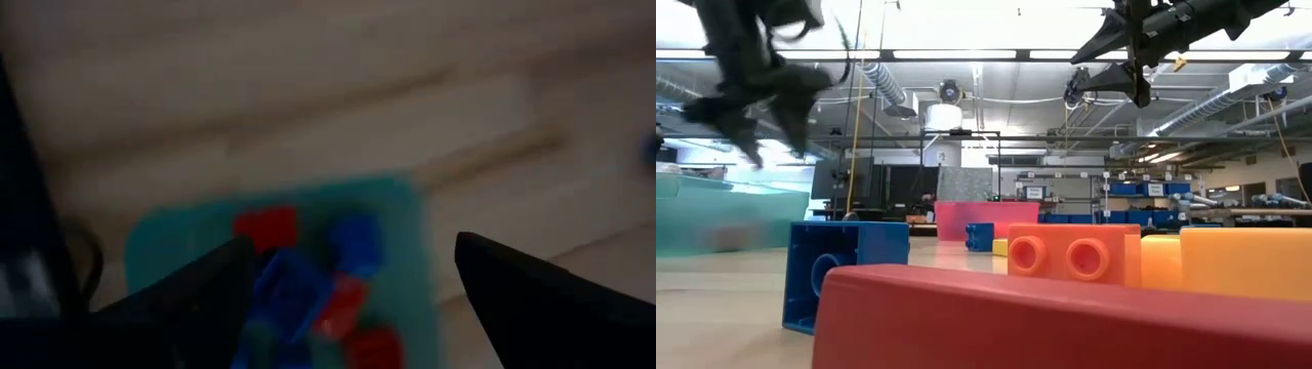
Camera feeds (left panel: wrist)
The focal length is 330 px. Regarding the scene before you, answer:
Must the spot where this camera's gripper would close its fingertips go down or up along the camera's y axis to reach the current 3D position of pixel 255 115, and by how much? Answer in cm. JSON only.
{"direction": "up", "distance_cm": 6.3}

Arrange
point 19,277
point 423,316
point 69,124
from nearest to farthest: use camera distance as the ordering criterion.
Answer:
point 19,277, point 69,124, point 423,316

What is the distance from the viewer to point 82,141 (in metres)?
0.190

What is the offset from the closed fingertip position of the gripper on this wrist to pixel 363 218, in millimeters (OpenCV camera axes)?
(7, -3, 63)

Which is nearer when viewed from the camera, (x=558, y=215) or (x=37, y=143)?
(x=37, y=143)

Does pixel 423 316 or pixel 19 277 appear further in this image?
pixel 423 316

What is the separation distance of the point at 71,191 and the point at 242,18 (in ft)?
0.472

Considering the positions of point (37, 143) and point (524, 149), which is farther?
point (524, 149)

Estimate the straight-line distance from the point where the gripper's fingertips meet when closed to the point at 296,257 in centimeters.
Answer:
6.9

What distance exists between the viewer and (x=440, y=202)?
0.223 meters

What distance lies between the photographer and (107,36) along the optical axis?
0.632 ft

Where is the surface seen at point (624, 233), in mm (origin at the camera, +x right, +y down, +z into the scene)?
(219, 34, 245)

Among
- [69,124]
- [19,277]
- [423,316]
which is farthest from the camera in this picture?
[423,316]

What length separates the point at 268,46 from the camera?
0.677 feet

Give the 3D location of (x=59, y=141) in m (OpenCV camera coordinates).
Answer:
(-0.155, -0.027, 0.188)

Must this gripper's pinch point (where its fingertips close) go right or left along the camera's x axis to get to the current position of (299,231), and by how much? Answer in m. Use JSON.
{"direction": "left", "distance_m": 0.029}

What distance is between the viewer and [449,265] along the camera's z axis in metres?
0.223

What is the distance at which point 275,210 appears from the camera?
172mm

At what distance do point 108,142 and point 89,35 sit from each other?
0.207ft

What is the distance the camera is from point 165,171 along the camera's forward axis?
19.7 centimetres

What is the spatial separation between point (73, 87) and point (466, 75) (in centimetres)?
24.5

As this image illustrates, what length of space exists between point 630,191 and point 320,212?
0.766 feet

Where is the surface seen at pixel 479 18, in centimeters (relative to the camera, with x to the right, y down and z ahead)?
(10.4, -11.7, 22.8)

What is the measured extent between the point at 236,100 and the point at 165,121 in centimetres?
4.3

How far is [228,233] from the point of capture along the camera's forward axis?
0.201 m

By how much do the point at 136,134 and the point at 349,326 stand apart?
0.541 feet

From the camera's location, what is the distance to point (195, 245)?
7.83 inches
